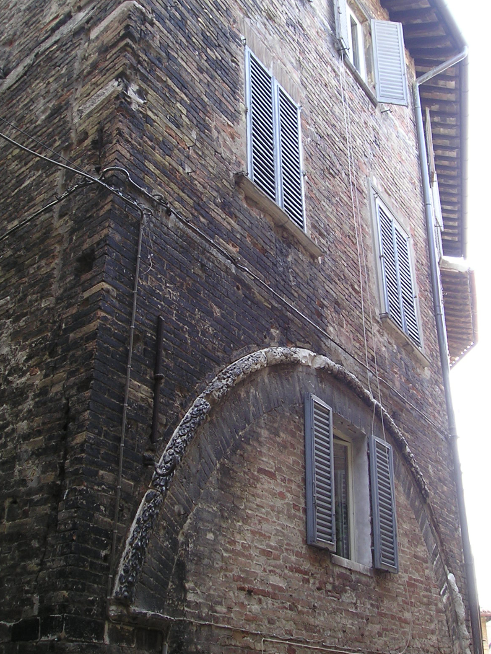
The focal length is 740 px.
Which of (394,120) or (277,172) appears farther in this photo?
(394,120)

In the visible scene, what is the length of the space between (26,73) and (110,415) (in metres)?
3.73

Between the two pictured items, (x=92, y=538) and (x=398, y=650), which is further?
(x=398, y=650)

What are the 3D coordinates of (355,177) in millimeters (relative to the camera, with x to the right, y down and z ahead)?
(1351, -1846, 8943)

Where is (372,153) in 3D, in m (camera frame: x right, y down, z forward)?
(1.70, -2.34, 9.76)

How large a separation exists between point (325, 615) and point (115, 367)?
2.75m

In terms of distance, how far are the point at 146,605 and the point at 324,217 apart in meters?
4.67

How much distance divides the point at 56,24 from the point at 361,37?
5.80 meters

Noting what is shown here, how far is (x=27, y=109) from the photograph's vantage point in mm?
6348

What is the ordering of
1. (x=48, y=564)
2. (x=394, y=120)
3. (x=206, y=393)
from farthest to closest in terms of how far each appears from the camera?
(x=394, y=120), (x=206, y=393), (x=48, y=564)

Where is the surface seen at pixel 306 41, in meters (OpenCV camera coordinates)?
(0.73, -3.44, 8.70)

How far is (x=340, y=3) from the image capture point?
391 inches

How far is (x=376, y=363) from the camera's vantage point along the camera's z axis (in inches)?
316

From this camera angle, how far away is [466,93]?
12451 mm

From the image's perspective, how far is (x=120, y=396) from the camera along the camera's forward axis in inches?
180

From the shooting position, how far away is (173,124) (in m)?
5.77

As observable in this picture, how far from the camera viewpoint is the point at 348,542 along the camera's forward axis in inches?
271

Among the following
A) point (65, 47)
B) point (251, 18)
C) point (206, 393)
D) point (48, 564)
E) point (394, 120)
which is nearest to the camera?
point (48, 564)

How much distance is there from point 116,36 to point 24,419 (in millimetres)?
3082

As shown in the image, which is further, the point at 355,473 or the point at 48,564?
the point at 355,473

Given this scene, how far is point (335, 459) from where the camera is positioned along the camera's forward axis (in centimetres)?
713

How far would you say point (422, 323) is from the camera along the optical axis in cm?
996

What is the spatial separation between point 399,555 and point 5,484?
4235 millimetres
